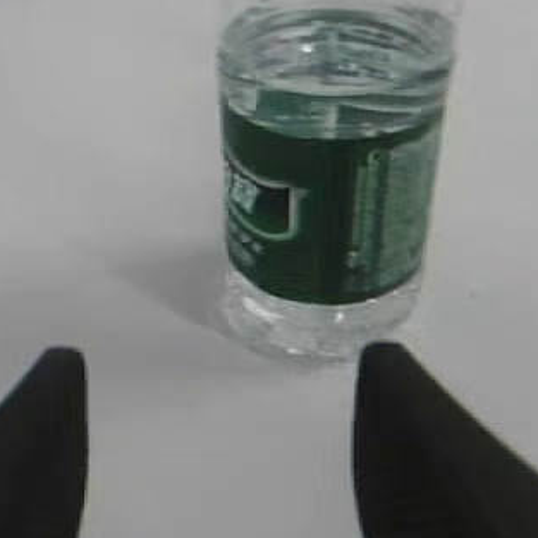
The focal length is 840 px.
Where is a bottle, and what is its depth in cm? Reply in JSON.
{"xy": [337, 119], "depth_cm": 20.1}
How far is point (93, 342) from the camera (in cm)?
24.4
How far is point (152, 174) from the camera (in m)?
0.317
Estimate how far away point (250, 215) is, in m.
0.224
